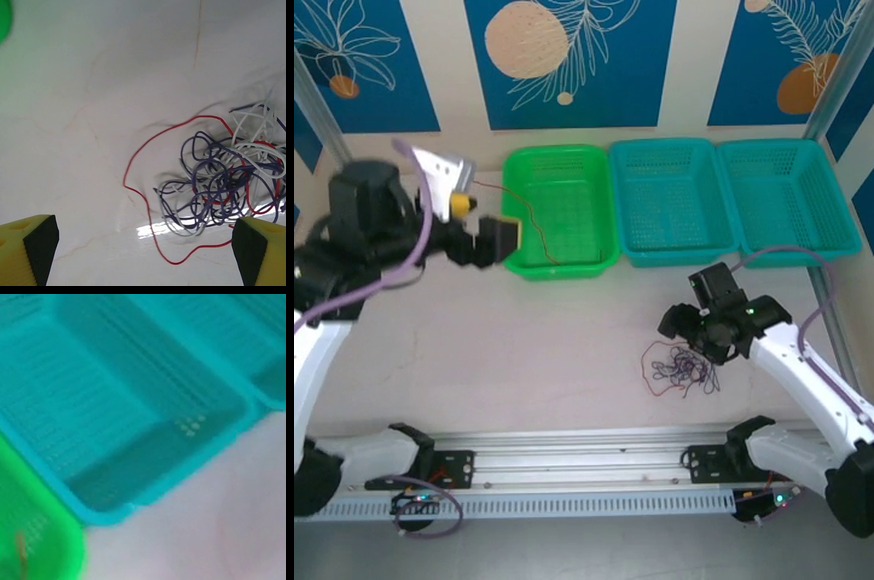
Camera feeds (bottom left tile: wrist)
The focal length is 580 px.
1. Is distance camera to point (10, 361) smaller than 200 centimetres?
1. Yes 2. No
1. Yes
